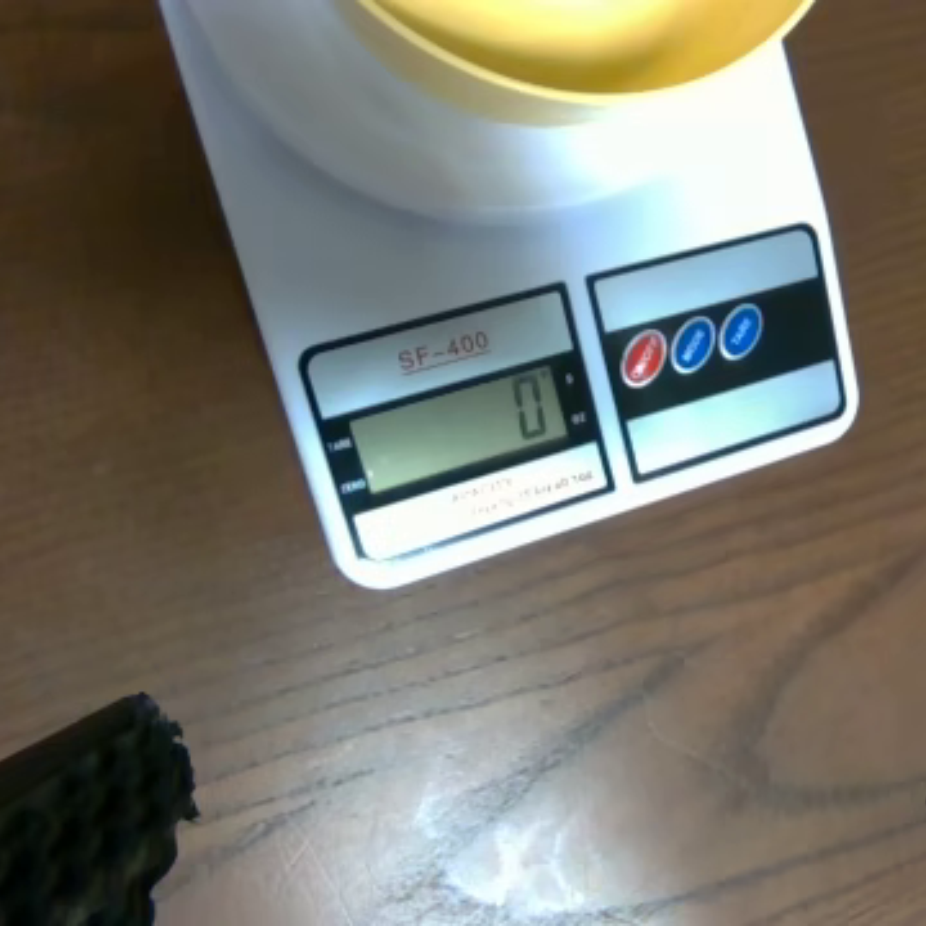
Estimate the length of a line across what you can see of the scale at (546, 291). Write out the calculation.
Actual span ≈ 15.0 cm
Edge pixels: (254, 301), (804, 131)
Span in pixels = √((804 - 254)² + (301 - 131)²) = 576 px
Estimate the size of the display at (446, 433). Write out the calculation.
Actual span ≈ 5.1 cm
Edge pixels: (361, 458), (558, 401)
Span in pixels = √((558 - 361)² + (458 - 401)²) = 205 px
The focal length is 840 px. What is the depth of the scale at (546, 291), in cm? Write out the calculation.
Depth = focal length · actual span / span in pixels = 840 · 15.0 / 576 = 21.9 cm
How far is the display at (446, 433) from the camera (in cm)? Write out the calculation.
Depth = focal length · actual span / span in pixels = 840 · 5.1 / 205 = 20.9 cm
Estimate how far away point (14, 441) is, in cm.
19.8
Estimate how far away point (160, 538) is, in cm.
20.6
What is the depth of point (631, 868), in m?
0.24
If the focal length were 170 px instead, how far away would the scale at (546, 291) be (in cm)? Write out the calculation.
Depth = focal length · actual span / span in pixels = 170 · 15.0 / 576 = 4.4 cm
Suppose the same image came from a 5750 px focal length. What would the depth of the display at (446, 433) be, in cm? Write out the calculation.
Depth = focal length · actual span / span in pixels = 5750 · 5.1 / 205 = 143.0 cm
